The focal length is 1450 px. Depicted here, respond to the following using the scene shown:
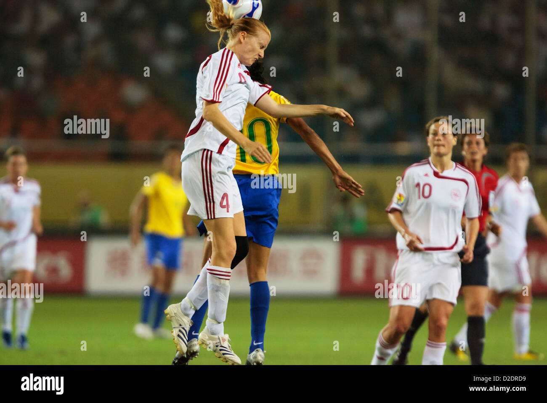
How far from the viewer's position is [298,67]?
35125 mm

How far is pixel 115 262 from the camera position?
26.4 meters

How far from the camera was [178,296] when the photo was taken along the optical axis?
26.3 meters

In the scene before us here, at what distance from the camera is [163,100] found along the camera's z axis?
1351 inches

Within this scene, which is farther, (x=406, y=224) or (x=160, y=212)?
(x=160, y=212)

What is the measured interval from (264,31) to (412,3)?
89.6 ft

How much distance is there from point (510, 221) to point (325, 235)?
1075 cm

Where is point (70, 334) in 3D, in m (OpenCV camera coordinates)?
(-2.47, 1.61, 17.53)

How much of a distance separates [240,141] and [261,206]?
1775 mm

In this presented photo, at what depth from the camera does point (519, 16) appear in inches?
1433

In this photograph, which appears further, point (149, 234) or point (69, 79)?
point (69, 79)

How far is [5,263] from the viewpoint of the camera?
1641cm

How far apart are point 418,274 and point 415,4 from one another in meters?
26.4

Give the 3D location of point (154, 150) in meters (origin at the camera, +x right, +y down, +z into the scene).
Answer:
(-2.35, -1.01, 28.61)

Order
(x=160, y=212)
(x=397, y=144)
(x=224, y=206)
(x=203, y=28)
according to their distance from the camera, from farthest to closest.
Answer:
(x=203, y=28)
(x=397, y=144)
(x=160, y=212)
(x=224, y=206)

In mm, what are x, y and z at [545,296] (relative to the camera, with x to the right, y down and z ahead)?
(4996, 1732, 26500)

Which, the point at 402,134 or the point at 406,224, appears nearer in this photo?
the point at 406,224

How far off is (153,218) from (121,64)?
649 inches

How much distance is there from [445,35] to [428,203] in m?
24.7

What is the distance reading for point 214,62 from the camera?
920 cm

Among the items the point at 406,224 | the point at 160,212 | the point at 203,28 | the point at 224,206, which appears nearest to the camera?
the point at 224,206

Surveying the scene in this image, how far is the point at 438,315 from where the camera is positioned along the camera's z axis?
1080 centimetres

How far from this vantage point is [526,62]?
28922mm
